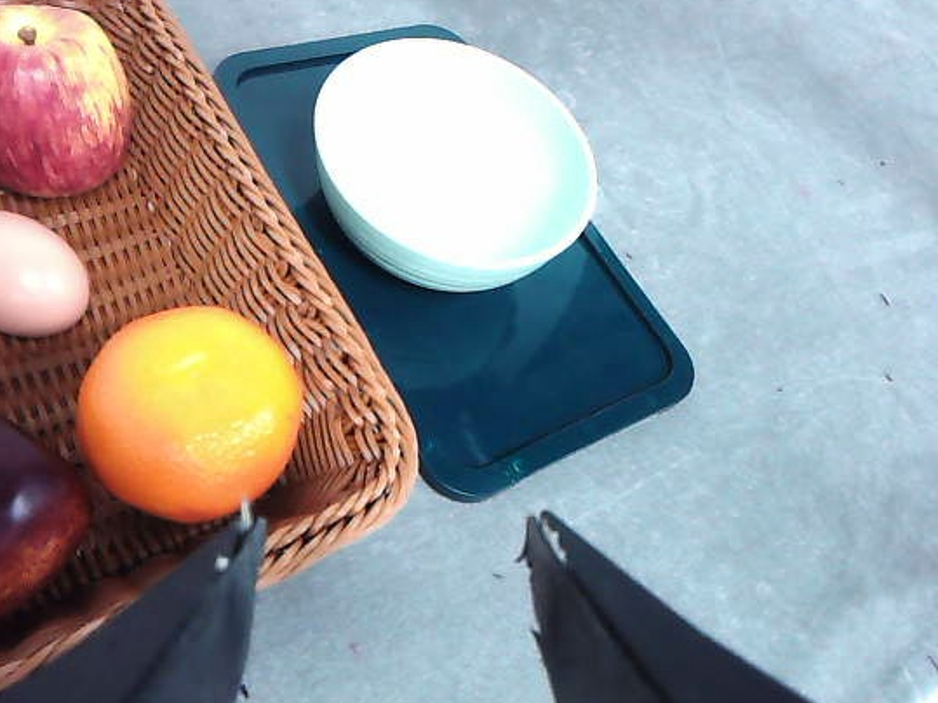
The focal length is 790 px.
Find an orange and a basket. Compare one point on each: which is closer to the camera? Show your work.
Orange: pixel (190, 411), depth ≈ 26.0 cm
Basket: pixel (190, 227), depth ≈ 34.8 cm
Depths: 26.0 < 34.8
Closer: orange
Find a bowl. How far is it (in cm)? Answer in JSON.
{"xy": [460, 174], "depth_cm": 42.5}
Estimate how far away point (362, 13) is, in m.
0.490
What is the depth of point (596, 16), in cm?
55.5
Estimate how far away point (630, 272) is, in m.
0.447
